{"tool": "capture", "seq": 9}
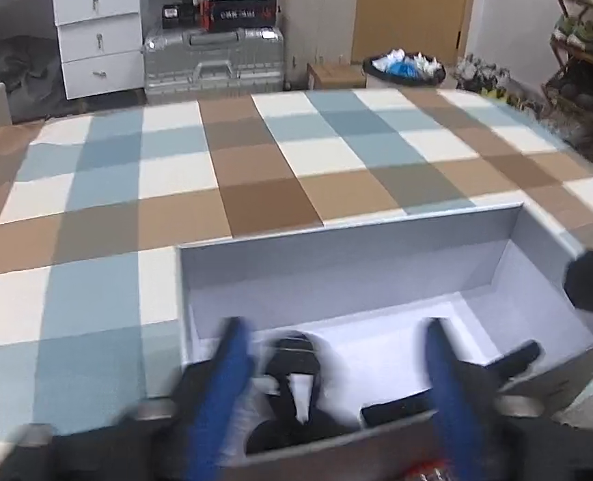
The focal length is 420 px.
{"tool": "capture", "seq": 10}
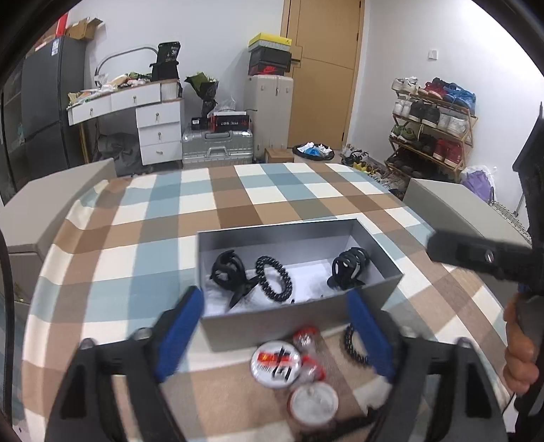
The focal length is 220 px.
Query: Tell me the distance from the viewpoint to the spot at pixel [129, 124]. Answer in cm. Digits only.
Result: 151.4
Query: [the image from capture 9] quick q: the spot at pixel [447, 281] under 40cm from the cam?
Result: yep
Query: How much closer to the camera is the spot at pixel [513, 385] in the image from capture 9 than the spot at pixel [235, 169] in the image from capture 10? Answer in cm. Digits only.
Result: 38.0
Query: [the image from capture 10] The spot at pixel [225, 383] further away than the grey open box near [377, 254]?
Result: nope
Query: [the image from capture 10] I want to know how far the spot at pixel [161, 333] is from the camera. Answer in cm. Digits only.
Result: 6.7
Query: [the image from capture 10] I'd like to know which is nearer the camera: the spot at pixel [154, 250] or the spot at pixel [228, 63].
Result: spot at pixel [154, 250]
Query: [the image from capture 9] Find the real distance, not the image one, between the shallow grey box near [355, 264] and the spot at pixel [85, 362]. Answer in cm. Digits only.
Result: 14.8
